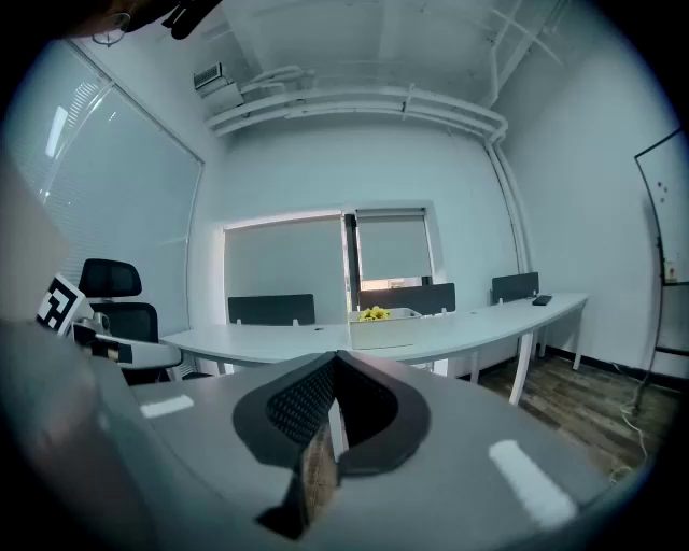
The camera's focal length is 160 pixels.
distance from camera to the point at (320, 251) ... 4.7 ft
farther one between the point at (289, 235) and the point at (361, 327) ... the point at (289, 235)
distance from camera to the point at (332, 251) ... 4.7 ft
the point at (320, 251) → the point at (332, 251) length ... 0.3 ft
viewer distance to the point at (397, 139) ... 4.6 ft
the point at (383, 201) depth ... 4.4 ft
estimated 3D distance, the point at (383, 201) to the point at (361, 327) ... 3.7 ft
